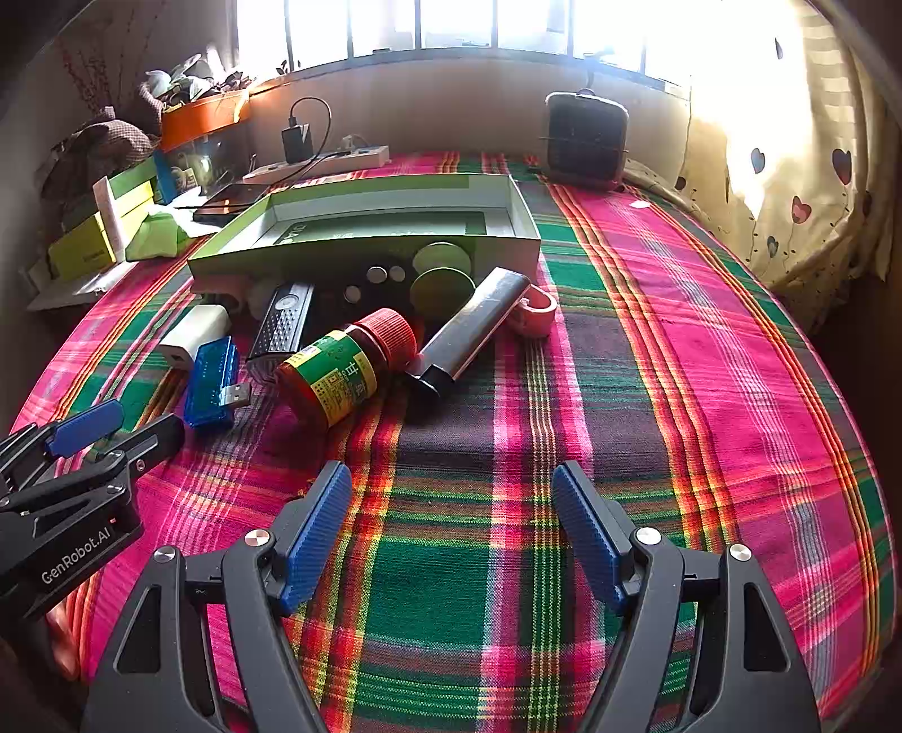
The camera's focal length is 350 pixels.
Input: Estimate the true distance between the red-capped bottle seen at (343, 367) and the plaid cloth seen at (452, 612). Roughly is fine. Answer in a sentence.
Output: It comes to 9 centimetres.
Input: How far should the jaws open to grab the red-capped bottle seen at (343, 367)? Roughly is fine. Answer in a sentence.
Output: My estimate is 3 centimetres.
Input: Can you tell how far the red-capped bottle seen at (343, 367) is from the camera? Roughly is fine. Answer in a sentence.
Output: The camera is 13 centimetres from the red-capped bottle seen at (343, 367).
